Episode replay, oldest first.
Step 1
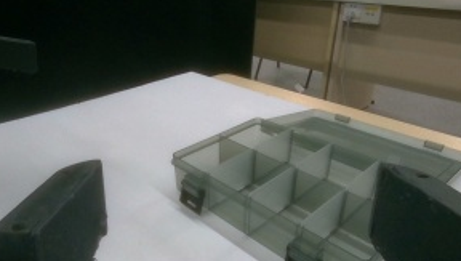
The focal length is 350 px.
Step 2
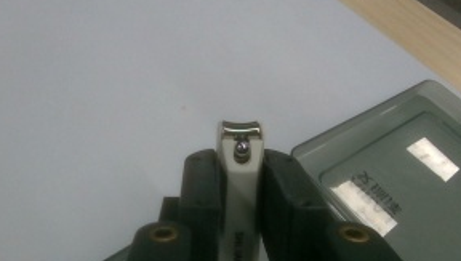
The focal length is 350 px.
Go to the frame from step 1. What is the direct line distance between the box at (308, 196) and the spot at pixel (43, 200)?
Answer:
It comes to 26.8 cm.
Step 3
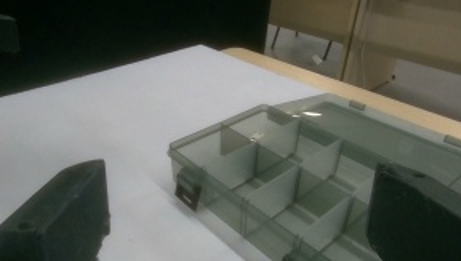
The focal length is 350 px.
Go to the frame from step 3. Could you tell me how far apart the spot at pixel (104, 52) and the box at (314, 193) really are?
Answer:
The distance is about 66.4 cm.
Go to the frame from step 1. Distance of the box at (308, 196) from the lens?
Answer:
Close to 30.9 cm.
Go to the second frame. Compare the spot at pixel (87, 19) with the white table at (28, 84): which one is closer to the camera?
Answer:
The white table at (28, 84) is closer.
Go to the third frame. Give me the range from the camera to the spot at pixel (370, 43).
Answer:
173.6 cm or so.
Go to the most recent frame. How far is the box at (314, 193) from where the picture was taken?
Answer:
Somewhere near 28.2 cm.
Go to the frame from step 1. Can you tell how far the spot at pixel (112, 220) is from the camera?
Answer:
30.1 cm.
